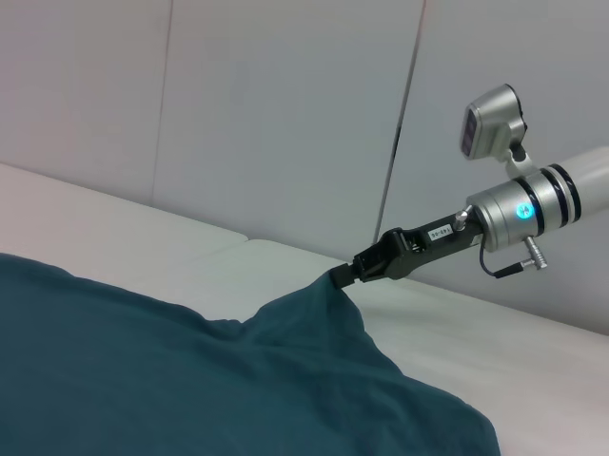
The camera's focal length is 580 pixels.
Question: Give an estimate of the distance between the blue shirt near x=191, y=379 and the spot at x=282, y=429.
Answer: 8.4cm.

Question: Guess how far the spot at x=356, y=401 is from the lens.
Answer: 43.6cm.

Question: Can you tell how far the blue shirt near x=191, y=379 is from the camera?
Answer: 43.9cm.

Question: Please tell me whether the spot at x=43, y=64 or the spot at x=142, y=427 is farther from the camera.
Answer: The spot at x=43, y=64.

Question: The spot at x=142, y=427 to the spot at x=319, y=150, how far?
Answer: 55.6cm.

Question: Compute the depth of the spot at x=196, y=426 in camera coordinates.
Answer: 38.5cm.

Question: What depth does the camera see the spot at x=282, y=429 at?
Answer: 39.8cm.

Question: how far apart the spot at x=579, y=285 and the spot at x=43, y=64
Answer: 91.3cm.

